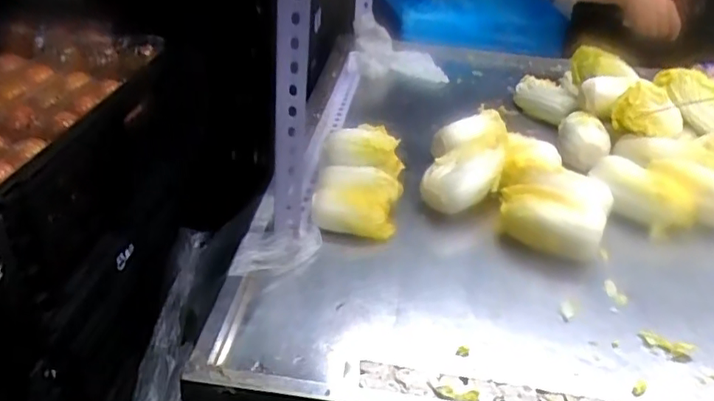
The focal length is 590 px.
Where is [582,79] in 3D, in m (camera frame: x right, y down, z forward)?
(0.393, -0.211, 1.023)

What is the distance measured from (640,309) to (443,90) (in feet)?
1.981

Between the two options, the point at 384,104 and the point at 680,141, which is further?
the point at 384,104

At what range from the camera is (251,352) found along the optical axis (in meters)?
0.579

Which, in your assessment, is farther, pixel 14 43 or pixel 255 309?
pixel 14 43

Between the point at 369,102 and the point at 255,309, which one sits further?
the point at 369,102

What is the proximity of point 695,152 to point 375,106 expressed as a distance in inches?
20.70

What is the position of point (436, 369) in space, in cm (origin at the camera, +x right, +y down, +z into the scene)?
(7.9, 16.9, 58.6)

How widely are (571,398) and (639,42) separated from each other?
2.955ft

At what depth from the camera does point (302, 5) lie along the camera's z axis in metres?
0.620

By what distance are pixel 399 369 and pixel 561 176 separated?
405mm

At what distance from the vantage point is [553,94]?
1085 mm

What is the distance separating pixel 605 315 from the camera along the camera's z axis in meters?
0.681

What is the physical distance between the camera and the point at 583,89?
97.9cm

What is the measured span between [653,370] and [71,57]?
931mm

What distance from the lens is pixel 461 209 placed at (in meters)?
0.795

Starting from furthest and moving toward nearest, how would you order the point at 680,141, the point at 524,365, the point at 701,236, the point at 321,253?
the point at 680,141 → the point at 701,236 → the point at 321,253 → the point at 524,365

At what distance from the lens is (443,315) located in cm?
66.2

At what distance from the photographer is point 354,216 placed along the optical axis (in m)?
0.768

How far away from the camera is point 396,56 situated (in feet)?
3.870

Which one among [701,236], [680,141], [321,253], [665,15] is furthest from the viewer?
[665,15]

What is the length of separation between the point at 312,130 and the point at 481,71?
44.7cm

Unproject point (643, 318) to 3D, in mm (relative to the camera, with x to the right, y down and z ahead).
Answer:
(336, 138, 690)
